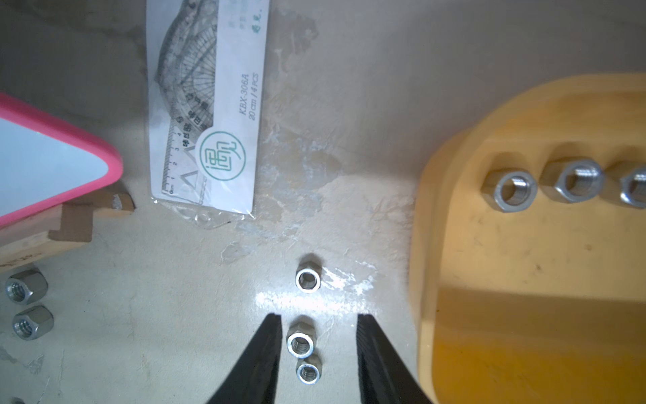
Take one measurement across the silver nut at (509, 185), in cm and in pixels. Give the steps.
True size ≈ 2.5 cm
Edges: (509, 169), (509, 212)
Size in the image = 212 - 169 = 43 px
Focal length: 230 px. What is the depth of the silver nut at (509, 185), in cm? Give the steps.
Depth = focal length × true size / size in the image = 230 × 2.5 / 43 = 13.4 cm
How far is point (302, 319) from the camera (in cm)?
18.4
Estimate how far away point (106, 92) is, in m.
0.168
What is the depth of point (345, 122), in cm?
15.5
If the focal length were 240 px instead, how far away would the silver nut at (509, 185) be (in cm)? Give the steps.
Depth = focal length × true size / size in the image = 240 × 2.5 / 43 = 14.0 cm
